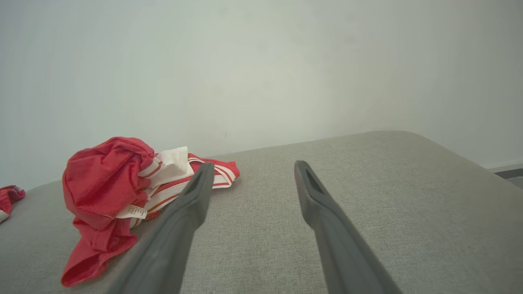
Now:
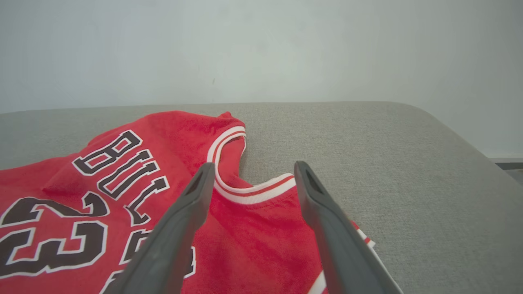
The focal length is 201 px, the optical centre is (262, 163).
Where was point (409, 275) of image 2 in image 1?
[412, 273]
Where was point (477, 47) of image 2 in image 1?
[451, 72]
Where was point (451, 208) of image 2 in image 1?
[444, 213]
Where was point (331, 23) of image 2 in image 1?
[318, 76]
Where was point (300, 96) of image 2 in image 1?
[303, 137]
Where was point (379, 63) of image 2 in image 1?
[367, 100]
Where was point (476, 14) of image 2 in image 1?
[442, 46]
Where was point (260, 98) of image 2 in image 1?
[268, 143]
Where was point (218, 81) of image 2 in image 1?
[231, 135]
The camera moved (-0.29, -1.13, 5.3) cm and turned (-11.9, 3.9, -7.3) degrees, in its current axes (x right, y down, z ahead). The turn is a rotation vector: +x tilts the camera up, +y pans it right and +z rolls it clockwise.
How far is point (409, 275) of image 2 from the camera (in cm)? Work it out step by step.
In image 1: (412, 273)
Lens distortion: small
Without the rotation = (412, 273) rotated by (11.9, -3.9, 7.3) degrees = (369, 235)
Disparity in x = 369 - 409 = -40 px
Pixels from centre = 369 - 262 = 107 px
Depth = (focal length * move right - pixels from centre * move ahead) / disparity = (201 * (-0.29) - 107 * 5.3) / (-40) = (-58.29 - 567.1) / (-40) = -625.39 / (-40) = 15.6 cm
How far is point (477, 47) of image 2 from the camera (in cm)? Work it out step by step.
In image 1: (451, 72)
Lens distortion: too large to triangulate
Estimated depth ~ 45.1 cm
